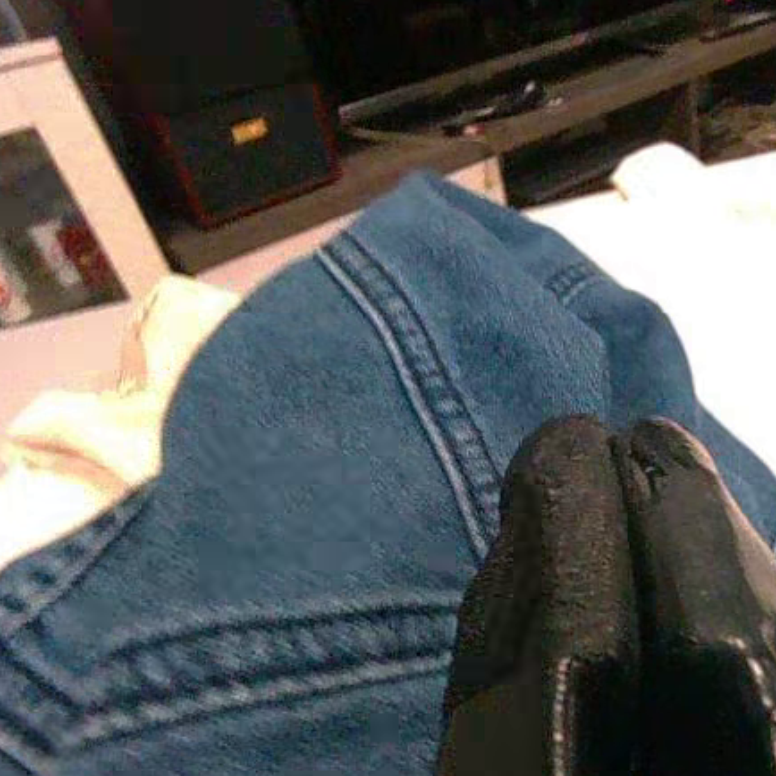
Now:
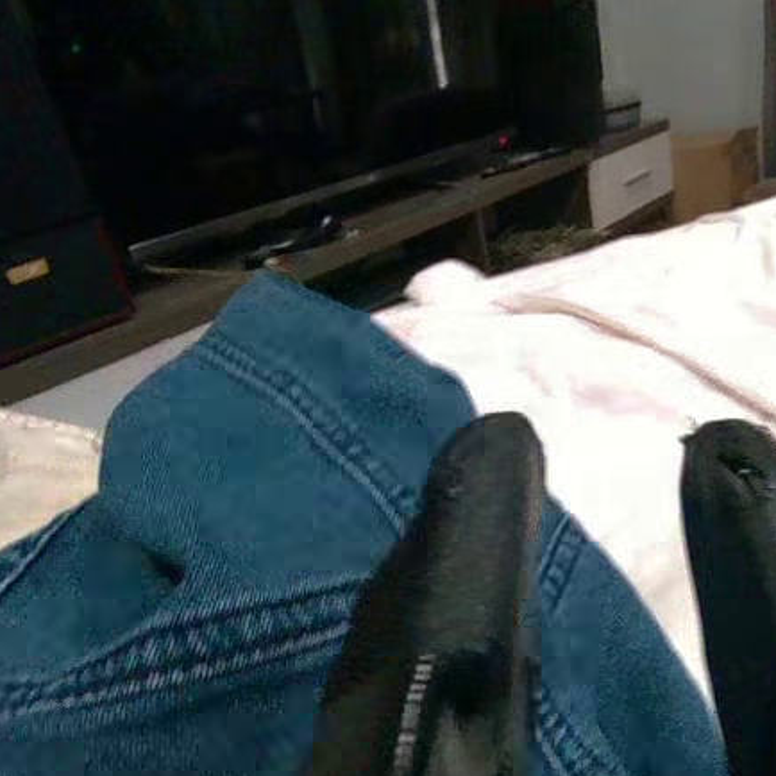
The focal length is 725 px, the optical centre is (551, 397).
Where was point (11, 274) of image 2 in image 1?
[235, 133]
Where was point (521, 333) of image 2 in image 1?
[737, 249]
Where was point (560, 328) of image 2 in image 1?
out of view
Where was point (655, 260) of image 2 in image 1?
out of view
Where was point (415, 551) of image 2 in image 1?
on the gripper
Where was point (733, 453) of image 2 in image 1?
on the gripper
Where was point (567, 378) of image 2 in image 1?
out of view
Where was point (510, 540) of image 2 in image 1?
on the gripper
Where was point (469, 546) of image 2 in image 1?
on the gripper
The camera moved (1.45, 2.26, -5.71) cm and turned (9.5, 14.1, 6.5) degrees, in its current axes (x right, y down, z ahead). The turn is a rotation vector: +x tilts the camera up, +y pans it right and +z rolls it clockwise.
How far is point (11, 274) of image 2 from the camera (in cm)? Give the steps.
Same point in image 1: (235, 133)
Lens distortion: too large to triangulate
Depth ≈ 98.2 cm
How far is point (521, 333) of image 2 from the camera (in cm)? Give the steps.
Same point in image 1: (737, 249)
Lens distortion: small
With the camera's turn undone = (737, 249) rotated by (-9.5, -14.1, -6.5) degrees = (542, 365)
Shift in y = 365 - 333 = 32 px
Pixels from centre = 365 - 397 = -32 px
Depth = (focal length × move down - pixels from centre × move ahead) / shift = (725 × 2.26 - (-32) × (-5.71)) / 32 = (1638.5 - 182.72) / 32 = 1455.78 / 32 = 45.5 cm
